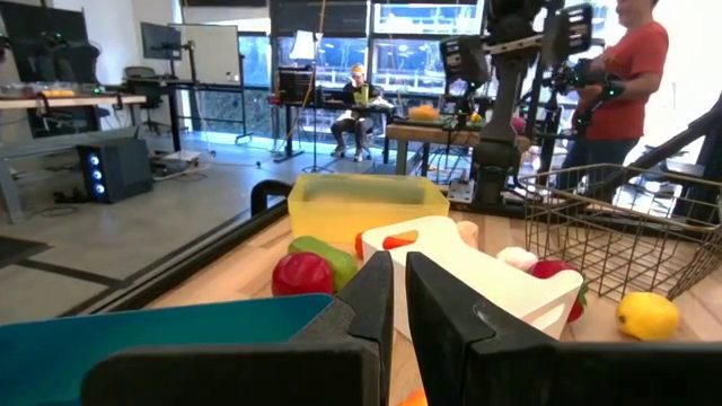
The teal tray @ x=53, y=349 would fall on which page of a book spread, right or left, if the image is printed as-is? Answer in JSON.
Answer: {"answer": "left"}
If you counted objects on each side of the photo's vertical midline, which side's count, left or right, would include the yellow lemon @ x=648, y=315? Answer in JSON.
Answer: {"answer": "right"}
